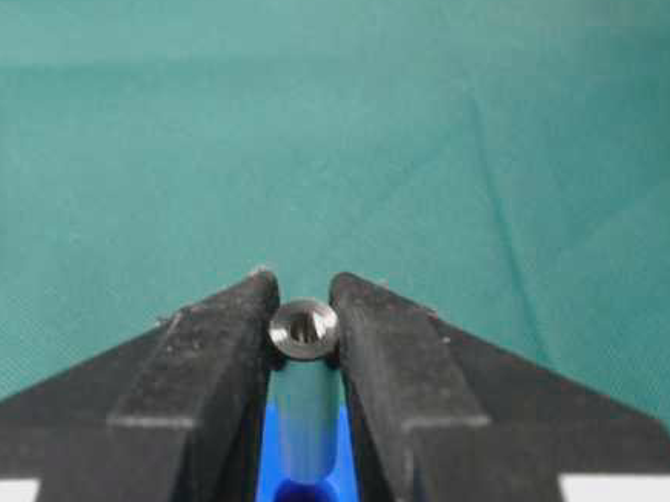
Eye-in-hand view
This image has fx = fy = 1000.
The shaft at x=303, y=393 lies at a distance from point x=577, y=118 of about eight inches.
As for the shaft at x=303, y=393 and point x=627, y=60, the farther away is point x=627, y=60.
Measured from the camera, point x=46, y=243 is twelve inches away.
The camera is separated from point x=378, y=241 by twelve inches.
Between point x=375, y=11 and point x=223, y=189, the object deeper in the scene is point x=375, y=11.
